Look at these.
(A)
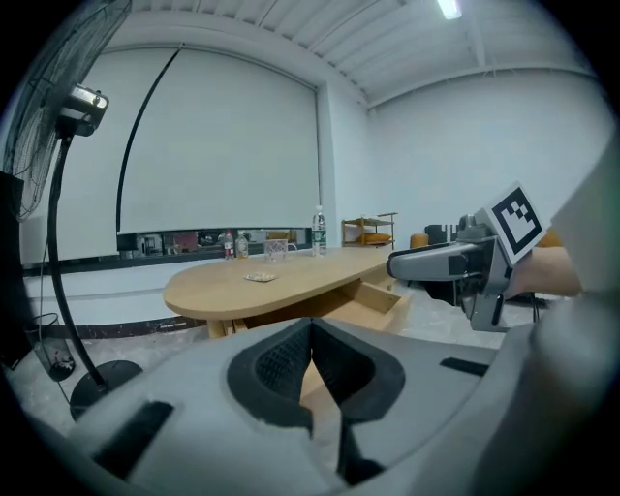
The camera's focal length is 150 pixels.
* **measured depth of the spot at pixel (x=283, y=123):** 48 inches
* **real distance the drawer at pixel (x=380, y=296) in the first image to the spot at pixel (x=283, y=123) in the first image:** 68 inches
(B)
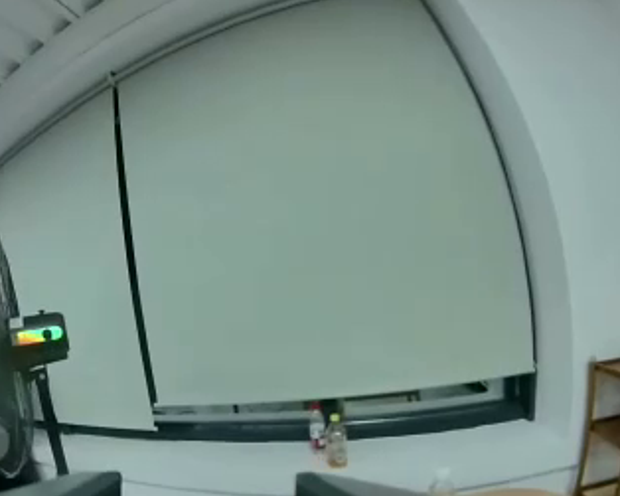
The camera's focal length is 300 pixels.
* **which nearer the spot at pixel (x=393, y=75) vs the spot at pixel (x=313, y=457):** the spot at pixel (x=313, y=457)
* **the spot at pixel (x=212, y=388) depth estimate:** 47 inches
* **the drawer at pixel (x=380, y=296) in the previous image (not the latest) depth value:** 14 inches
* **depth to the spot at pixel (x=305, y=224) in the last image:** 52 inches
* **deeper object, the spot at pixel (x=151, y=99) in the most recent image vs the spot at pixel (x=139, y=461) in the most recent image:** the spot at pixel (x=151, y=99) in the most recent image
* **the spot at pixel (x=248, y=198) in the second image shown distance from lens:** 53 inches
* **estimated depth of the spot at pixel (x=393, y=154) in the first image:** 72 inches
